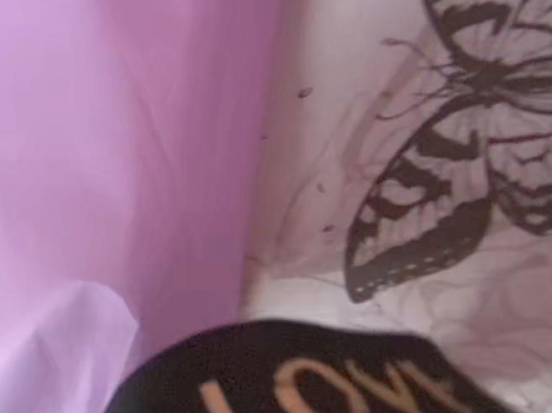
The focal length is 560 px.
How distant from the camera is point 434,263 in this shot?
137 millimetres

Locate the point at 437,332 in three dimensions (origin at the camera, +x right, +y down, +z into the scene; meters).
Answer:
(0.031, 0.025, 0.138)

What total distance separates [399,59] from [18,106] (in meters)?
0.083

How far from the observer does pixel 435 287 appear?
13.7cm

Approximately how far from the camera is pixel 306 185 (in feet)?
0.478

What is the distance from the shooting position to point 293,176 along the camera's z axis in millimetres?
146

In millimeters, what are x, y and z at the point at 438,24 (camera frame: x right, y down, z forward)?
(31, -35, 136)

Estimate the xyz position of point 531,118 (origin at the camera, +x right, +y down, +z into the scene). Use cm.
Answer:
(4.5, -1.6, 13.1)

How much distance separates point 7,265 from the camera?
0.327 feet

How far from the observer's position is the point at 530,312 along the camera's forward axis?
0.133 m

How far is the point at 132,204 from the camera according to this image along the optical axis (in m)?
0.103

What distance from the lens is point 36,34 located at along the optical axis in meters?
0.102

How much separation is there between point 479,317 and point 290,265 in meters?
0.039

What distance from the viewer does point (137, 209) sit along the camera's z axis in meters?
0.104
